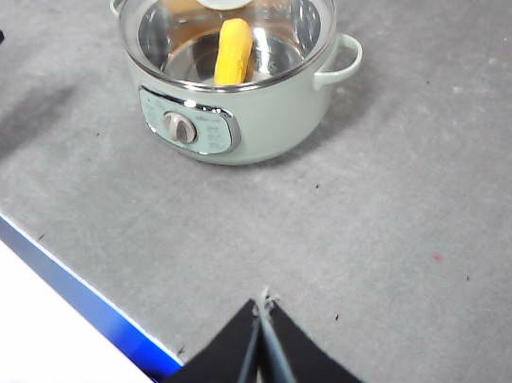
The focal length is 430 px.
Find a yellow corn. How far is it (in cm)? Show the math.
Location: (234, 52)
Endpoints: (219, 50), (251, 54)
Apparent span = sqrt((251 - 219)^2 + (54 - 50)^2) = 32 px
Real span ≈ 4.2 cm
Distance = focal length * real span / apparent span = 430 * 4.2 / 32 = 56.4 cm
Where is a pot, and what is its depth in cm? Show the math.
Location: (239, 105)
Endpoints: (135, 82), (337, 82)
Apparent span = 337 - 135 = 202 px
Real span ≈ 22.5 cm
Distance = focal length * real span / apparent span = 430 * 22.5 / 202 = 47.9 cm
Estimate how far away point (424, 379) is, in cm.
41.1
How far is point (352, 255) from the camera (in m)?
0.476
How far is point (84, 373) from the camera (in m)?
0.420
